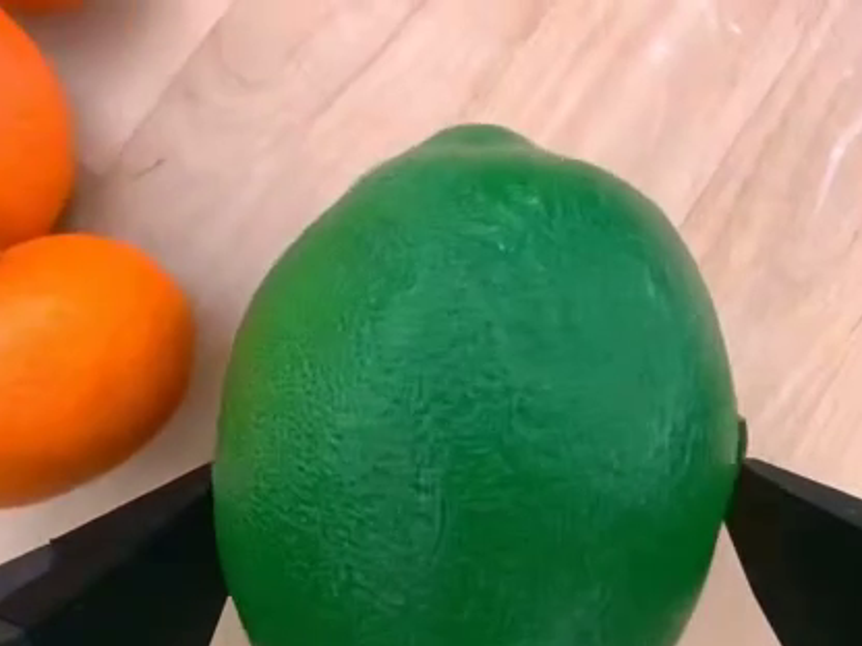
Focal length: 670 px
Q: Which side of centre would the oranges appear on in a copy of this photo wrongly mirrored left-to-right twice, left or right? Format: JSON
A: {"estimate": "left"}
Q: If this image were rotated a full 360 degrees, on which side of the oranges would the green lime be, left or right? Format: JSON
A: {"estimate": "right"}
